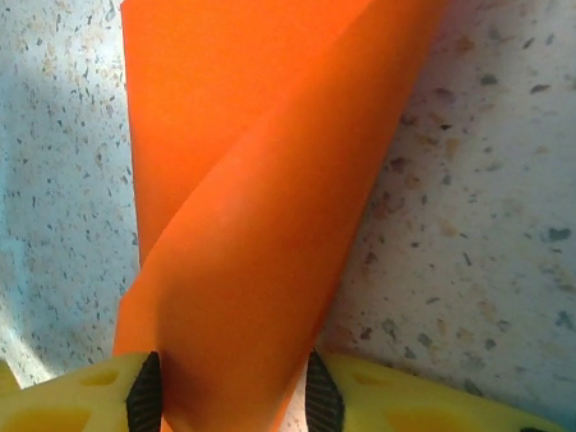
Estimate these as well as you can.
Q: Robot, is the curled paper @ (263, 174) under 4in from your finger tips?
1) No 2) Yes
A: 2
